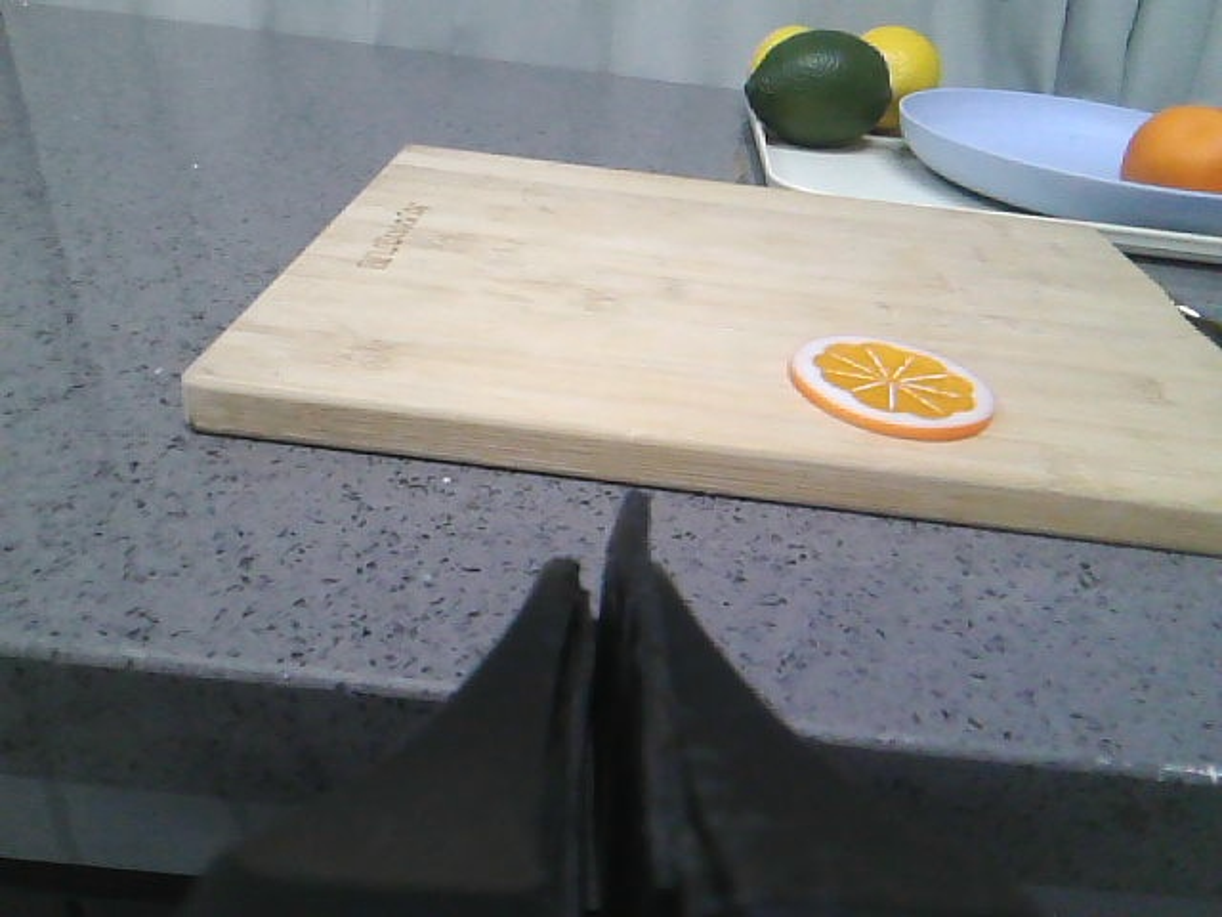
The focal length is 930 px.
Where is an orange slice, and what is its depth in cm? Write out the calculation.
Position in the image: (898, 390)
Edges: (790, 363), (992, 413)
Span in pixels = √((992 − 790)² + (413 − 363)²) = 208 px
True span ≈ 5.7 cm
Distance from the camera = focal length × true span / span in pixels = 930 × 5.7 / 208 = 25.5 cm
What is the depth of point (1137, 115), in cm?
62.0
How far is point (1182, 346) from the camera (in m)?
0.331
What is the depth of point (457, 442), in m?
0.247
